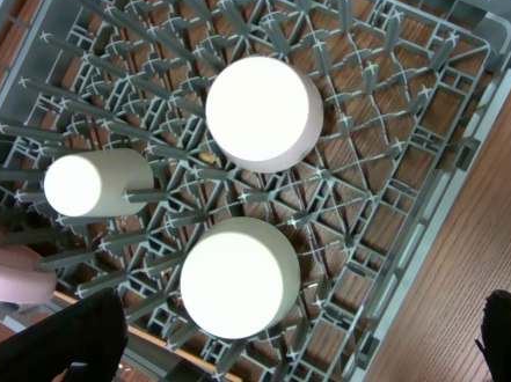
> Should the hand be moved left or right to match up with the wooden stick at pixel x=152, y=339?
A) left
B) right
A
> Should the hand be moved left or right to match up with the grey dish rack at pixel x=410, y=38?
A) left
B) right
B
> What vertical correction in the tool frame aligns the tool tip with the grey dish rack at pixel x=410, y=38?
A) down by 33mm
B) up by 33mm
B
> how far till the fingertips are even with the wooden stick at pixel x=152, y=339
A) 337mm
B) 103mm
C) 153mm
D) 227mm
D
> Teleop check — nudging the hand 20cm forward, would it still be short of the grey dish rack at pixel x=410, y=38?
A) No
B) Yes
B
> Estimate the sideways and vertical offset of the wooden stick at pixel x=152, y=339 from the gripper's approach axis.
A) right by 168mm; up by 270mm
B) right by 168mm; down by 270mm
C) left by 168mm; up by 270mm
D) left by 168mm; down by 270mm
D
